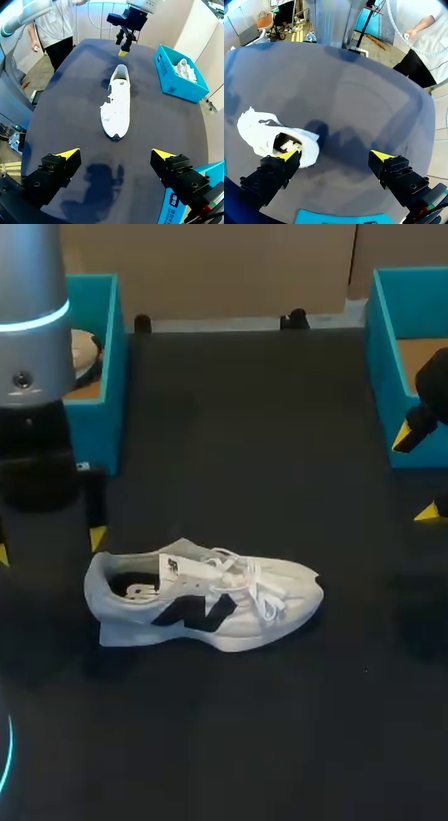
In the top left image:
Of the two, the tabletop at [63, 98] and the spot at pixel [51, 76], which is closest to the camera?
The tabletop at [63, 98]
Give the 3D distance separating the tabletop at [63, 98] and the spot at pixel [99, 164]. Use centimeters.
Approximately 32.7 cm
The spot at pixel [99, 164] and the spot at pixel [101, 95]: which one is nearer to the camera?
The spot at pixel [99, 164]
Report the depth value at the spot at pixel [114, 148]. Use centimeters.
Approximately 34.0 cm
